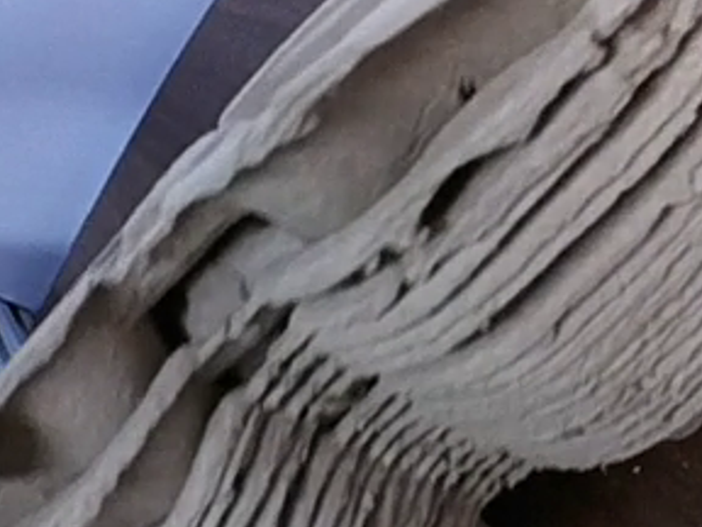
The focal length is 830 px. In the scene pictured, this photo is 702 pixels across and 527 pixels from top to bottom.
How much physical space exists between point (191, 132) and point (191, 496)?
320 millimetres

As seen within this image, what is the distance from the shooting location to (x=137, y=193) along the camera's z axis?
0.45 metres

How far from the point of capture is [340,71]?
0.10 metres

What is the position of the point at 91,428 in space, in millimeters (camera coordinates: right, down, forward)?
(-45, 27, 135)

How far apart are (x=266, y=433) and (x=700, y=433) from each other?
118 millimetres

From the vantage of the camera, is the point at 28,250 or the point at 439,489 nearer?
the point at 439,489

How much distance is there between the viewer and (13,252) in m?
0.55

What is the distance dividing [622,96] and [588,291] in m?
0.03

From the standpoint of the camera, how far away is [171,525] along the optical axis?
143 mm

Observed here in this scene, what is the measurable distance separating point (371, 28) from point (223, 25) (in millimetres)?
383

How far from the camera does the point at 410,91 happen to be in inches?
4.34

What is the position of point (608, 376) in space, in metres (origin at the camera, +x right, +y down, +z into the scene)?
(0.044, 0.019, 0.136)

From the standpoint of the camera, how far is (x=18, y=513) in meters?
0.14

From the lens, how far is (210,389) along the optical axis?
0.464 feet

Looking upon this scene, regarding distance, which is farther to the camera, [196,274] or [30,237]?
[30,237]

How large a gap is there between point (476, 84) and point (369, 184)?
0.80 inches

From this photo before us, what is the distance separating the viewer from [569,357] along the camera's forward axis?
132 mm

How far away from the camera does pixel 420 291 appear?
12.3cm

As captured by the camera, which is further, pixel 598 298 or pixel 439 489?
pixel 439 489

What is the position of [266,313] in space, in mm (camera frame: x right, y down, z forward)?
(-14, 8, 135)

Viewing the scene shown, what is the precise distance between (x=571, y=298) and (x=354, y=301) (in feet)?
0.11

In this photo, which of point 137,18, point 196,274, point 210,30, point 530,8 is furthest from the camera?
point 137,18

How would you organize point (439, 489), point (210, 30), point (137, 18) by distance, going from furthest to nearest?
1. point (137, 18)
2. point (210, 30)
3. point (439, 489)
